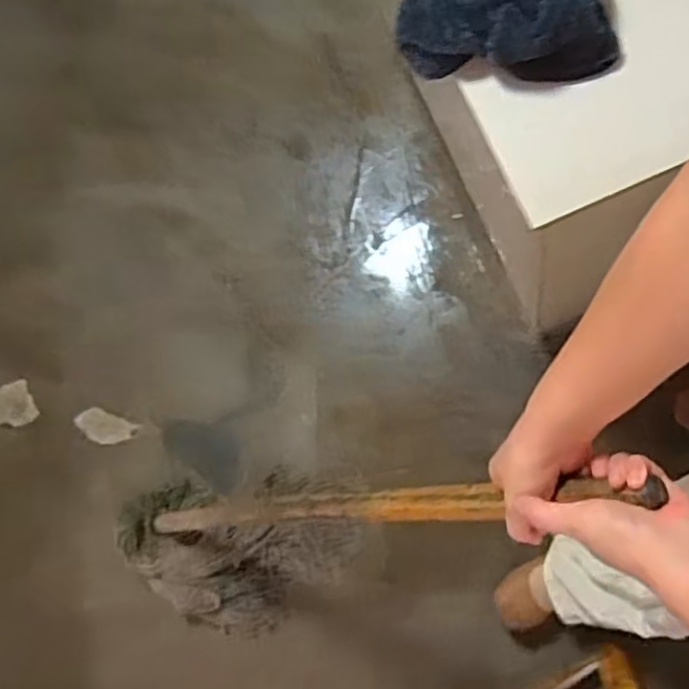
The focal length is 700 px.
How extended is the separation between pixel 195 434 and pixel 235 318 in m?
0.231

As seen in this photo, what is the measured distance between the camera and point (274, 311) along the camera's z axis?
4.910 ft

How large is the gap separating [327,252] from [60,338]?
0.525 metres

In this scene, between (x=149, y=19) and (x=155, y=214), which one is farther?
(x=149, y=19)

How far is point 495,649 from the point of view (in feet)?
4.120

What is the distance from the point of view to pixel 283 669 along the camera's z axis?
4.523 ft

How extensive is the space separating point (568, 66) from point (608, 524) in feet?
1.287

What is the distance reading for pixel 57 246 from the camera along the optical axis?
1.611 meters

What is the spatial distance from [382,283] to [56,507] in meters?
0.704

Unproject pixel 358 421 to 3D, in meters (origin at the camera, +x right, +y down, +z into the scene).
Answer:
(0.038, 0.132, 1.390)

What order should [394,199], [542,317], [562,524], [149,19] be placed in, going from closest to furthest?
[562,524] < [542,317] < [394,199] < [149,19]

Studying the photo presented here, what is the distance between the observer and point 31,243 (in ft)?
5.264

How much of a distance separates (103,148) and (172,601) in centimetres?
92.9

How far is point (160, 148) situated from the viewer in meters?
1.591

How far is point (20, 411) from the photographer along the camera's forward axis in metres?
1.546

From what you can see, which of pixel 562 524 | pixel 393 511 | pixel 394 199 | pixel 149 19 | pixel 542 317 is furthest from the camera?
pixel 149 19

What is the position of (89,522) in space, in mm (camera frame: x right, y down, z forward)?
(-433, 297, 1475)

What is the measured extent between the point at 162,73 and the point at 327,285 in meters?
0.765

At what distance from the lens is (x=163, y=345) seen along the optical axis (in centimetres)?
152.3

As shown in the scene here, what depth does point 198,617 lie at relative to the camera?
138.5 cm

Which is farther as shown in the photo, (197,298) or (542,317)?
(197,298)

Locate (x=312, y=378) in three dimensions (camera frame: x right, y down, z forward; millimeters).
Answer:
(-49, 53, 1438)

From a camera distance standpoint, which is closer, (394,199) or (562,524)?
(562,524)
